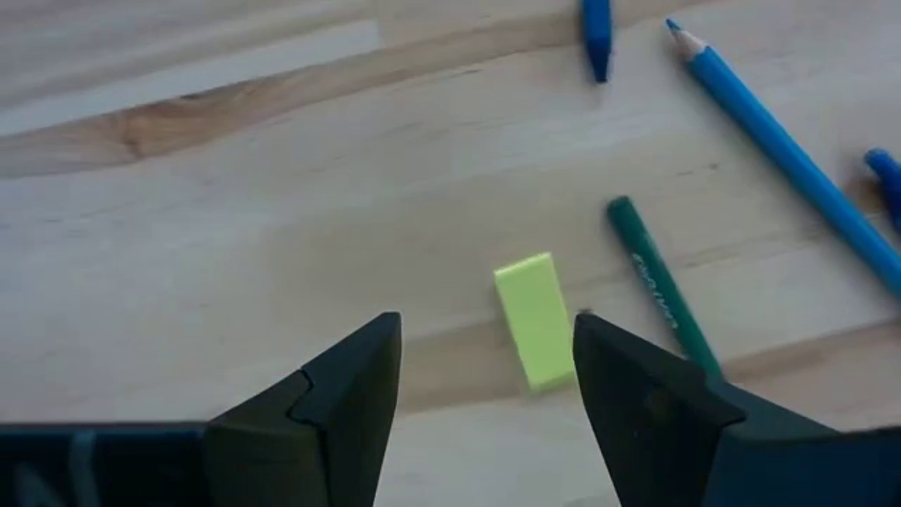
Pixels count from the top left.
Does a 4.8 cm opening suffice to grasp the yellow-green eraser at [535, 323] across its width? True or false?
True
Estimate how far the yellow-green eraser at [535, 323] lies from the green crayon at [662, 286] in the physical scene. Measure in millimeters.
45 mm
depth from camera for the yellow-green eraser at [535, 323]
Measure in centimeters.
16.1 cm
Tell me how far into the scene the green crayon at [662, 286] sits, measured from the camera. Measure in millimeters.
157 mm
